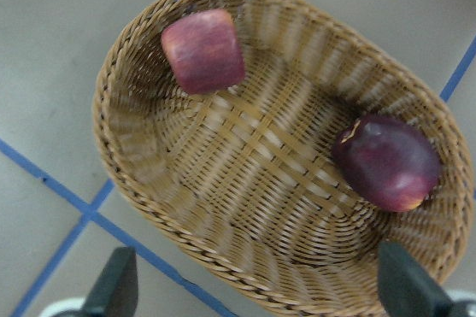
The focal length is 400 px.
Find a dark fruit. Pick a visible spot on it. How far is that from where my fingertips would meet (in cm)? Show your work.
Where the fingertips would meet: at (254, 255), depth ≈ 16.0 cm
Dark fruit: at (386, 159), depth ≈ 33.4 cm
Ahead = object depth − fingertip depth = 33.4 − 16.0 = 17.4 cm
Right of the fingertips ≈ 12.3 cm
Down from the fingertips ≈ -1.8 cm
Distance = √(ahead² + right² + down²) = √(17.4² + 12.3² + (-1.8)²) = 21.4 cm
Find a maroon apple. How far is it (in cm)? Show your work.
Pixel: (200, 45)
Opposite edges: (192, 14), (212, 90)
Apparent size = √((212 − 192)² + (90 − 14)²) = 79 px
Physical size ≈ 6.9 cm
Depth = focal length × physical size ÷ apparent size = 400 × 6.9 ÷ 79 = 34.9 cm
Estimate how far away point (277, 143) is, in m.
0.401
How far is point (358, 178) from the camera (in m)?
0.344
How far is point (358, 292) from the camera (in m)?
0.345
